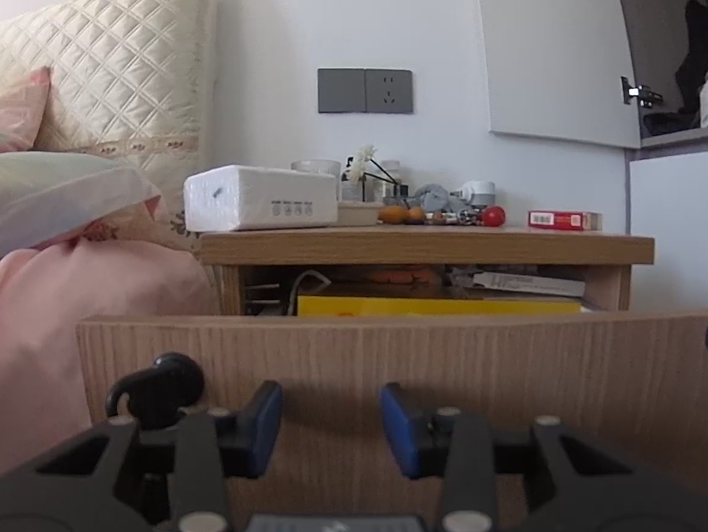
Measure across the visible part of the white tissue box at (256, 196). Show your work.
True size ~ 15.9 cm
Edges: (183, 201), (338, 192)
Size in the image = sqrt((338 - 183)**2 + (201 - 192)**2) = 155 px
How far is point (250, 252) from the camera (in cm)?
33.6
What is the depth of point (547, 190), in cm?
77.3
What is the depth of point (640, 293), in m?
0.746
